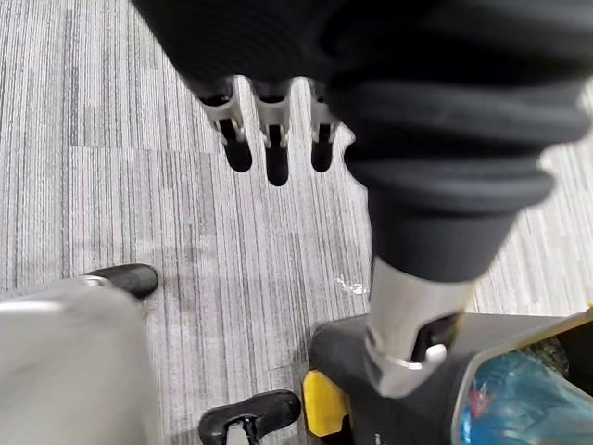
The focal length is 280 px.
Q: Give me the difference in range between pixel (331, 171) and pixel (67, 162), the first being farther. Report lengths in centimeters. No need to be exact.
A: 20 cm
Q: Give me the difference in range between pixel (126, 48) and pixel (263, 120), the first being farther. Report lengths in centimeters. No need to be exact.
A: 44 cm
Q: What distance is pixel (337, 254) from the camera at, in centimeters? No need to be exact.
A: 67 cm
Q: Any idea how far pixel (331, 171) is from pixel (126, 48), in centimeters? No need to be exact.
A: 51 cm
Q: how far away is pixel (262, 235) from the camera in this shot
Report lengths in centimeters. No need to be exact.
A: 61 cm
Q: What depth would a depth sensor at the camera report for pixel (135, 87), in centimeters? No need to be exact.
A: 57 cm
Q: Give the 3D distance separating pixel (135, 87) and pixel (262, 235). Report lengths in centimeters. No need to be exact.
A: 40 cm
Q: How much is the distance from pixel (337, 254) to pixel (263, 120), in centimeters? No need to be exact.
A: 55 cm
